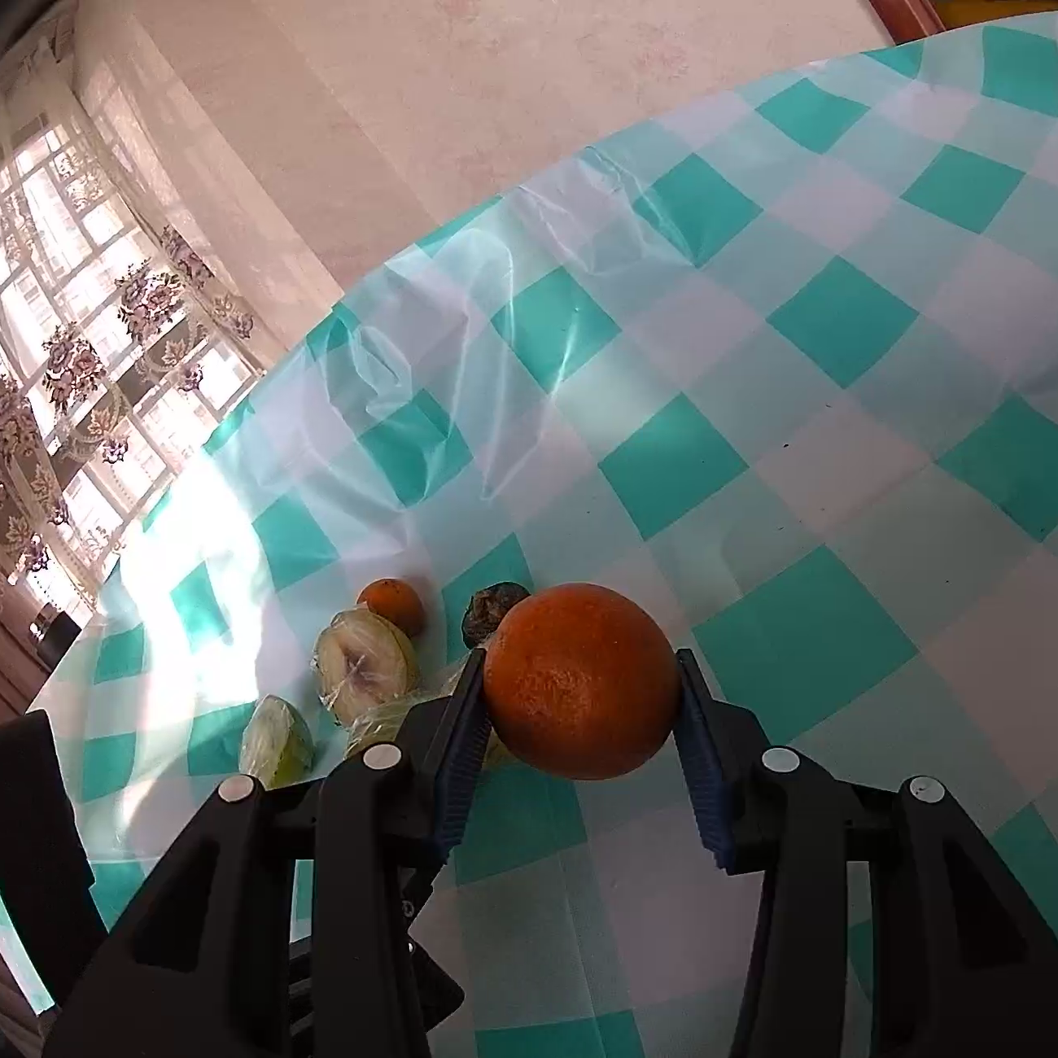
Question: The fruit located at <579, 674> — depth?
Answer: Approximately 9.5 cm

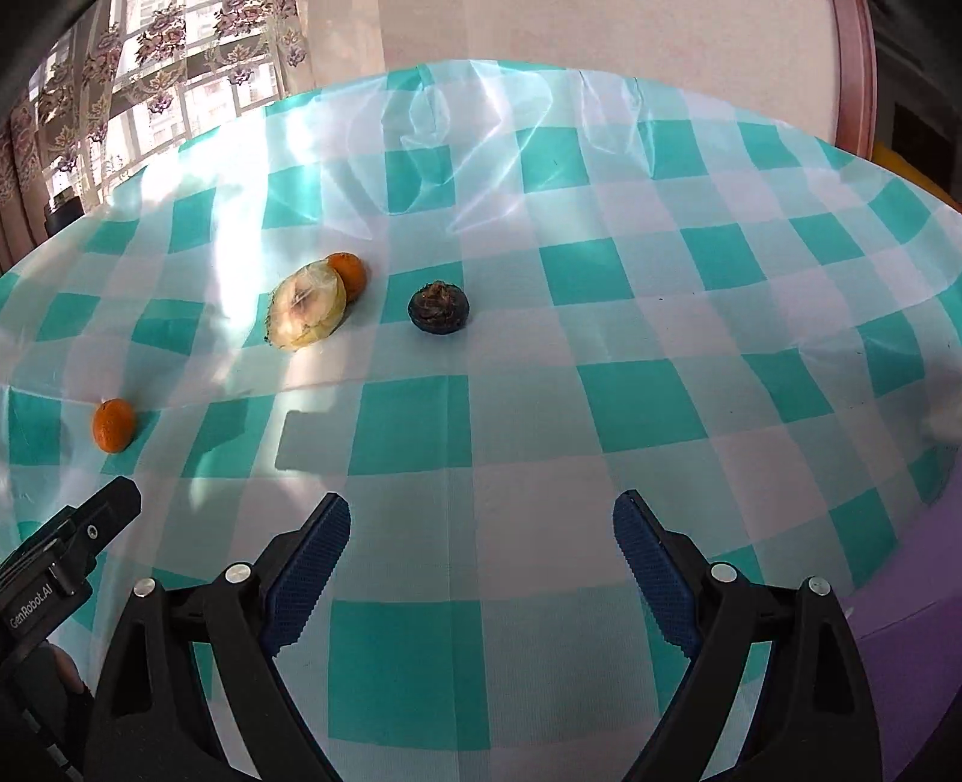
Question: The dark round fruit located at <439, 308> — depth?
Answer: Approximately 20.7 cm

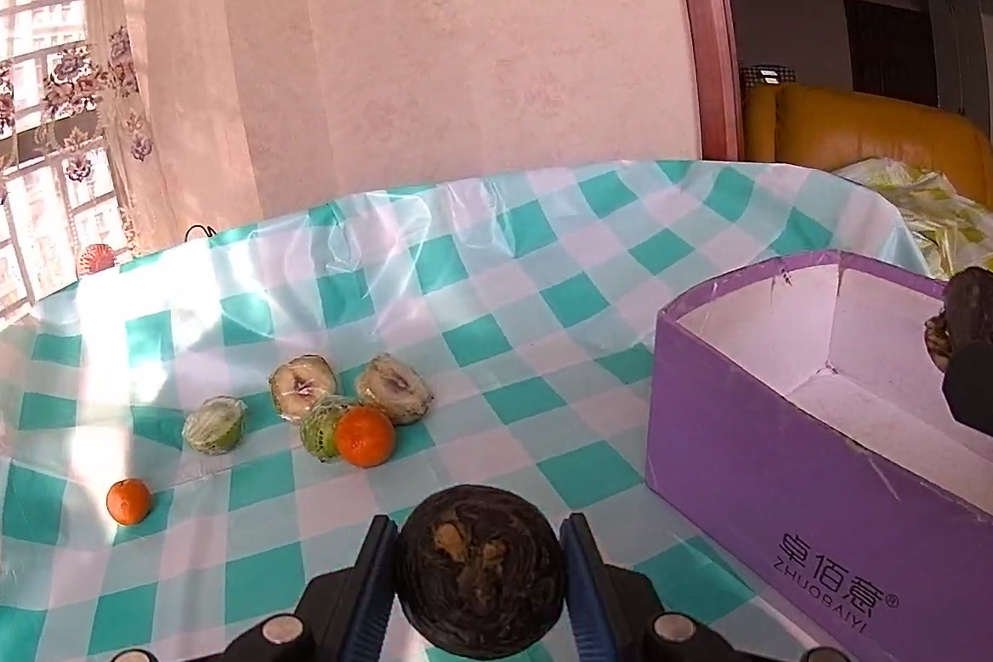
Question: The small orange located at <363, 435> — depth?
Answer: Approximately 37.0 cm

